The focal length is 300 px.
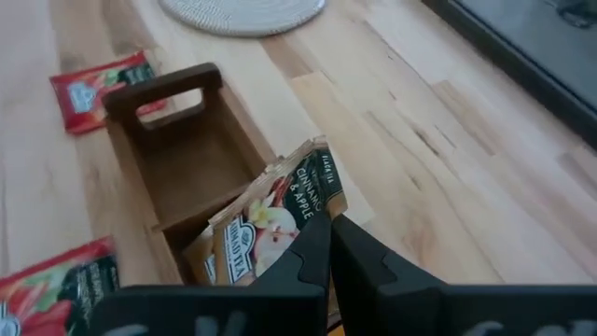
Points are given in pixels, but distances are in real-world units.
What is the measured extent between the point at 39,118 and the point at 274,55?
0.20 m

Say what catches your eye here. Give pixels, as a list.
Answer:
- pale sachet [270,218]

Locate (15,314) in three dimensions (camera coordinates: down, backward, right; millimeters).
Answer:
(76, -158, -150)

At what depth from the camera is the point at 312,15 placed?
32.9 cm

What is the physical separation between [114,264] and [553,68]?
0.42 meters

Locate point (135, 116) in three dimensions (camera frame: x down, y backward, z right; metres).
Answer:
(-0.032, -0.180, -0.098)

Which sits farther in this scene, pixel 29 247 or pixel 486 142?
pixel 486 142

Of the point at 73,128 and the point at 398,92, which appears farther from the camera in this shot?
the point at 398,92

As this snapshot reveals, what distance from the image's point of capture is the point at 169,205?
19.8 centimetres

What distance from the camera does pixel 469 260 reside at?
207 mm

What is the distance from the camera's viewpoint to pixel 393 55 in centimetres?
31.6

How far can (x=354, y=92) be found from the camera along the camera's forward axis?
0.919 ft

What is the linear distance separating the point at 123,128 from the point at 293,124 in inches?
4.90

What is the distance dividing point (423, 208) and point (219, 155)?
15.6 centimetres

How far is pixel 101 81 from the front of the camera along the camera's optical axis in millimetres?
250

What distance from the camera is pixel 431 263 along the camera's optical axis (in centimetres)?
20.3

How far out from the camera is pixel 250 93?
0.27m

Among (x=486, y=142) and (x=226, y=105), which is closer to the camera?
(x=226, y=105)
